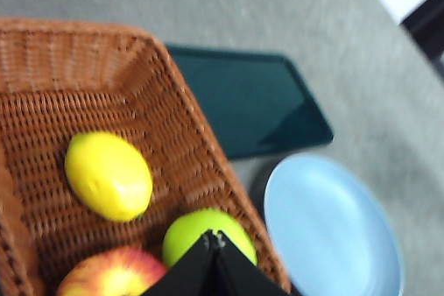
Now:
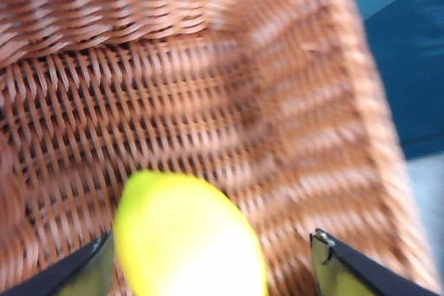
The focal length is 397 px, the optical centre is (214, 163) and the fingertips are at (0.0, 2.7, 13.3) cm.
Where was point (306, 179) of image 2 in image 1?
[170, 156]
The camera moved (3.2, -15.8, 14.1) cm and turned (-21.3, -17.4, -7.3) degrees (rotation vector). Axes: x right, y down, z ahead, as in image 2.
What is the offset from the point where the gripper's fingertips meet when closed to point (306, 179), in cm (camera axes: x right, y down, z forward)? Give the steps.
Same point in image 1: (170, 156)
Lens distortion: small
Without the rotation = (170, 156) rotated by (21.3, 17.4, 7.3) degrees = (306, 0)
Disparity in y = 0 - 179 = -179 px
Pixels from centre = 0 - 163 = -163 px
Depth = (focal length * move down - pixels from centre * move ahead) / disparity = (397 * (-15.8) - (-163) * 14.1) / (-179) = (-6272.6 - (-2298.3)) / (-179) = -3974.3 / (-179) = 22.2 cm
Right of the camera = (x - centre x) * depth / focal length = (306 - 214) * 22.2 / 397 = 5.1 cm
Down from the camera = (y - centre y) * depth / focal length = (179 - 163) * 22.2 / 397 = 0.9 cm
Offset = (right, down, depth) - fingertips = (5.1, 0.9, 22.2) - (0.0, 2.7, 13.3) = (5.1, -1.8, 8.9) cm
Between the fingers? no
